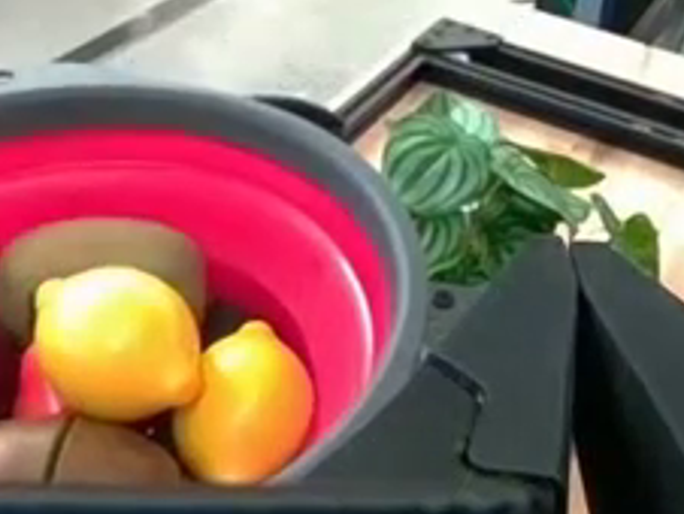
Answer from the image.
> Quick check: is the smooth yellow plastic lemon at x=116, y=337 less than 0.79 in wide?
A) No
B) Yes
A
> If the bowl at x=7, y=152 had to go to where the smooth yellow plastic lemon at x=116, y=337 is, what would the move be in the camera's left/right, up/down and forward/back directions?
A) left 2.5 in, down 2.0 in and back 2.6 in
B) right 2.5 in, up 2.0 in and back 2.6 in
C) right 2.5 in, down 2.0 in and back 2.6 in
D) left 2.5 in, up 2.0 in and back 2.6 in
C
